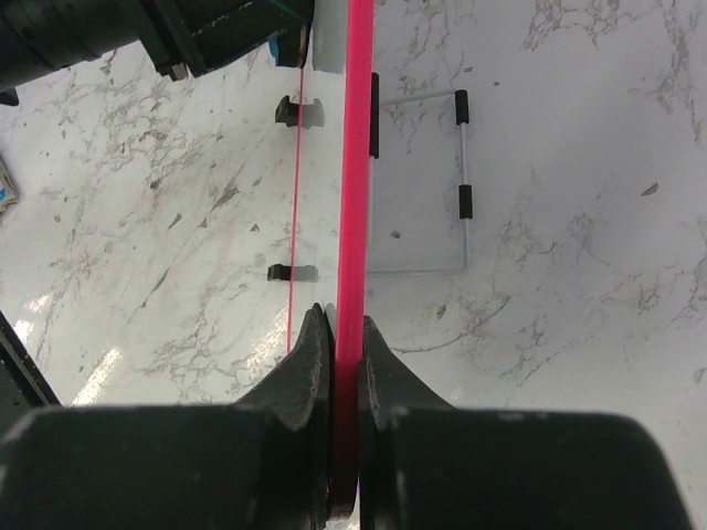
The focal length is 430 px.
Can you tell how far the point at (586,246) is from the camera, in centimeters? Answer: 31.7cm, roughly.
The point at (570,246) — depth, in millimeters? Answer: The depth is 321mm.
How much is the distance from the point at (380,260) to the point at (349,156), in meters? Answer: It's about 0.270m.
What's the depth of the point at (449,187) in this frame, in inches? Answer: That's 14.0in.
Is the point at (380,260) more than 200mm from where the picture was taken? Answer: Yes.
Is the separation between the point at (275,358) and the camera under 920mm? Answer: Yes.
